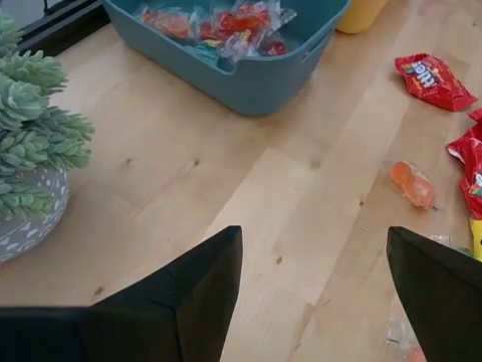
<question>Is the teal bin near (255, 84) left or right of the fingertips from this viewpoint?</question>
<answer>left</answer>
<question>jaws left of the yellow bin near (353, 16)?</question>
<answer>yes</answer>
<question>is the candy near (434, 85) right of my fingertips?</question>
<answer>yes</answer>
<question>To move toward the yellow bin near (353, 16), should the gripper go up or down in the image?</question>
<answer>up</answer>
<question>Image-space vertical direction needed to move the yellow bin near (353, 16) onto the candy: up or down?</question>
<answer>down</answer>
